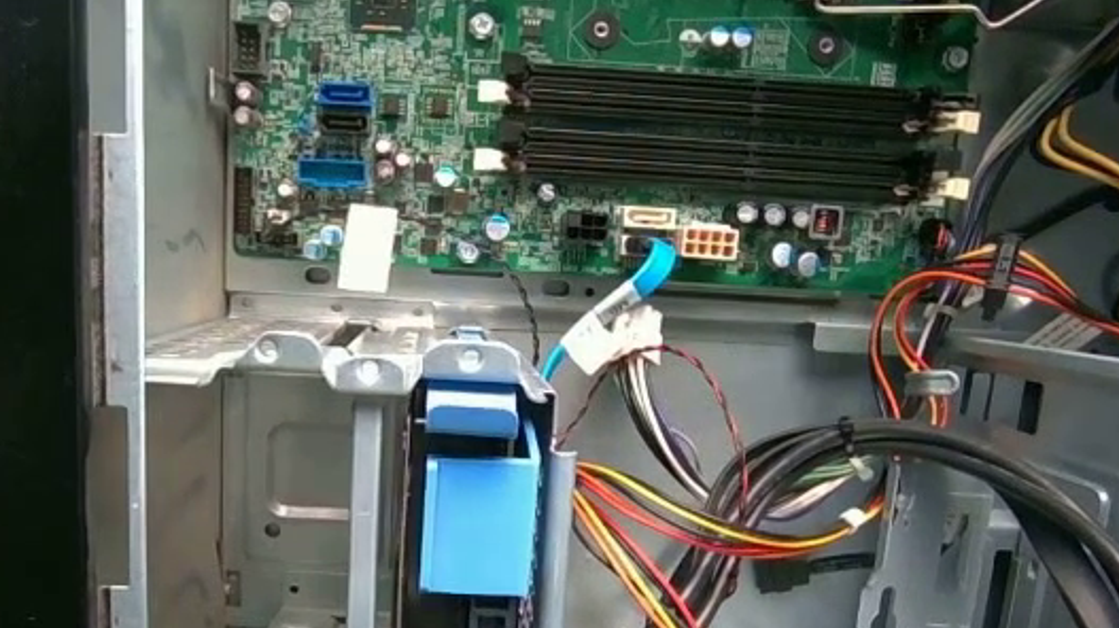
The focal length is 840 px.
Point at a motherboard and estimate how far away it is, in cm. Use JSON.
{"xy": [570, 73], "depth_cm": 27.0}
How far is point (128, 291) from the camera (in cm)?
13.9
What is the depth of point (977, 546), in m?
0.260
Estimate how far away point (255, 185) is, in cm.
27.9
